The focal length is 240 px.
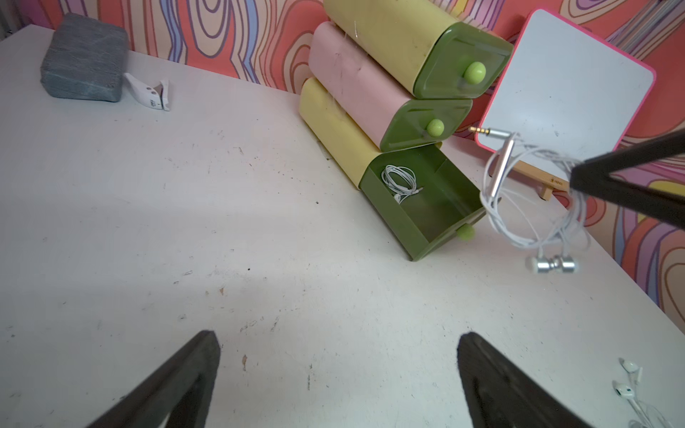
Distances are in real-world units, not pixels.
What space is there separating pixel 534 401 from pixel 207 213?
291 mm

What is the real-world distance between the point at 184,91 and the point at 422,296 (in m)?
0.460

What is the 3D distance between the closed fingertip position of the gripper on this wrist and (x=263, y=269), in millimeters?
176

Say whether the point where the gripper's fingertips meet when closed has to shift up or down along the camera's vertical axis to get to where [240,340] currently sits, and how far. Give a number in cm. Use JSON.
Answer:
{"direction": "down", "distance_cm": 5.4}

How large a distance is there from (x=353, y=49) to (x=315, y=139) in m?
0.155

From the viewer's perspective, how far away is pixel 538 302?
36.5 centimetres

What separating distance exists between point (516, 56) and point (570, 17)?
195 millimetres

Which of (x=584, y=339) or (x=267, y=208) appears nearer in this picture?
(x=267, y=208)

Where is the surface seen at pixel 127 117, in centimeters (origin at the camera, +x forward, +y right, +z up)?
(31.2, -28.3, 11.3)

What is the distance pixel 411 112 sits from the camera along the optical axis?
0.291 meters

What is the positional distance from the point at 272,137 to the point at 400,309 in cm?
30.8

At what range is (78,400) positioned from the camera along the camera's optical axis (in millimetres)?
154

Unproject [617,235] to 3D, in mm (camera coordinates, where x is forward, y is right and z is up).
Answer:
(586, 671, -58)

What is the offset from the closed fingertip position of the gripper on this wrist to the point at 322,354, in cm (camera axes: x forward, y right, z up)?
(12.5, -2.0, -7.4)

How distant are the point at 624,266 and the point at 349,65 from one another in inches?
30.34

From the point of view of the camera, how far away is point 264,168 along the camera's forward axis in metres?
0.342

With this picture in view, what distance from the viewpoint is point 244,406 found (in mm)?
180

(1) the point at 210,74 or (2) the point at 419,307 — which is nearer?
(2) the point at 419,307

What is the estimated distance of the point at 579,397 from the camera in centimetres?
28.5

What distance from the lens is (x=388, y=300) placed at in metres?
0.279

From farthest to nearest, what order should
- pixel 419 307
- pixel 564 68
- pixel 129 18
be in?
pixel 564 68 → pixel 129 18 → pixel 419 307

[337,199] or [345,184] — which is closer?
[337,199]

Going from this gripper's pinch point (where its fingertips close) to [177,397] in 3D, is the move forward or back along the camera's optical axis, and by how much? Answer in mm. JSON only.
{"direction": "back", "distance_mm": 22}

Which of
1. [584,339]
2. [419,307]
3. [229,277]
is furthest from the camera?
[584,339]

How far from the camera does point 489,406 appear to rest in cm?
7.9

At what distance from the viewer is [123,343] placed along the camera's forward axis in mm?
178

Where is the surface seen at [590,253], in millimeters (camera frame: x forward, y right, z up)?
(523, 540, -89)
